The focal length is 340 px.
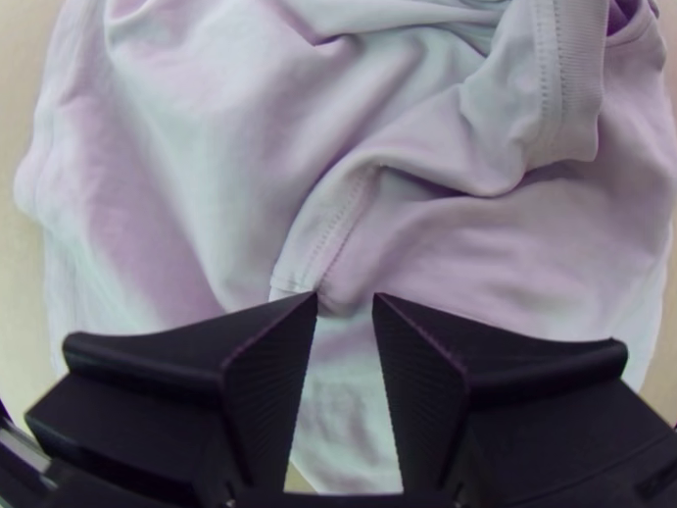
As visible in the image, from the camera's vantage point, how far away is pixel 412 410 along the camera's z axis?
7.1cm

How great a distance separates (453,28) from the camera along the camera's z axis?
10.8cm

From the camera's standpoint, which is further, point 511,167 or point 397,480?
point 397,480

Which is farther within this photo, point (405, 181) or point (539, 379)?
point (405, 181)

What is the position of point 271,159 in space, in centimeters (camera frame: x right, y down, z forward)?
(-2.1, -3.0, 10.3)

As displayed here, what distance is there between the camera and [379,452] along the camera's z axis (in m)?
0.122

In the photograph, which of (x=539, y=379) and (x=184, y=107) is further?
(x=184, y=107)

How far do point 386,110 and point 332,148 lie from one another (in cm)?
2.6

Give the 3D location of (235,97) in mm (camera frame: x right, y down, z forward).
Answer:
(-33, -49, 95)

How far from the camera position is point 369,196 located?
0.358ft

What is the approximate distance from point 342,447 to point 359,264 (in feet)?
0.259

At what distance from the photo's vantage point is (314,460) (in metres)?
0.126

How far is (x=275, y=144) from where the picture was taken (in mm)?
103

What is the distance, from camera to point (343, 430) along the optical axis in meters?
0.122

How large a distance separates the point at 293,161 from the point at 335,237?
28 mm

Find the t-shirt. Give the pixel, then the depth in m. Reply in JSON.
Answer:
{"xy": [190, 177], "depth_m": 0.105}

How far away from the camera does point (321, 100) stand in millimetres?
106
